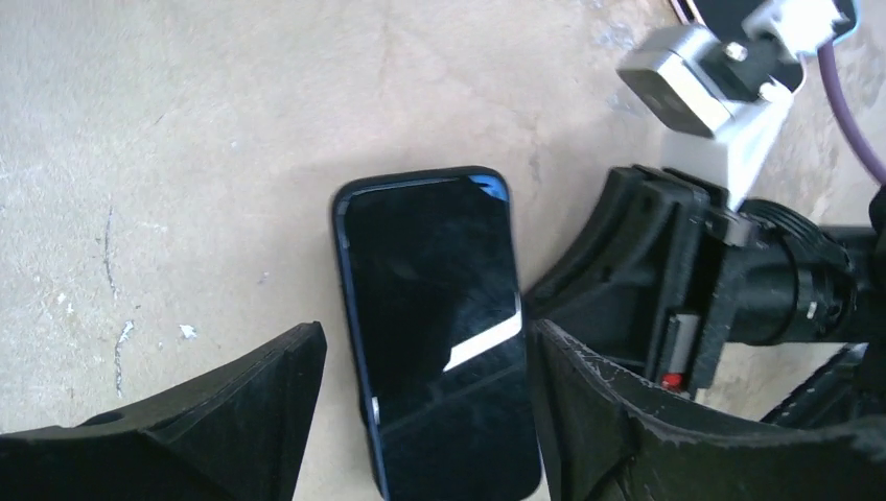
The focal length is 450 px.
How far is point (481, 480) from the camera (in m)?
0.195
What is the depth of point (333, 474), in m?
0.208
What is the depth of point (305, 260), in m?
0.203
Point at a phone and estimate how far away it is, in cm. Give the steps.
Location: (419, 221)
Edge pixels: (352, 349), (520, 329)
Apparent size = sqrt((520 - 352)^2 + (349 - 329)^2) = 169 px
True size ≈ 7.2 cm
Depth = focal length * true size / apparent size = 450 * 7.2 / 169 = 19.2 cm
